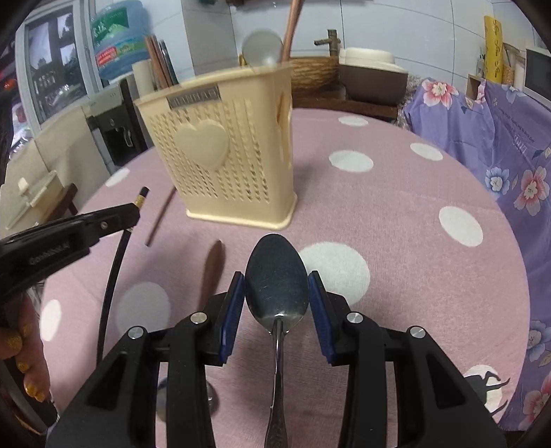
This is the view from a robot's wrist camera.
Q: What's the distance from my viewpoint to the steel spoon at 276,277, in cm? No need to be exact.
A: 11
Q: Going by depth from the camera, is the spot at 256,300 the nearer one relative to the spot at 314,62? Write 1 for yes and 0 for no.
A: 1
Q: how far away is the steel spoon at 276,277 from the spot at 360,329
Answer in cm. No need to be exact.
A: 5
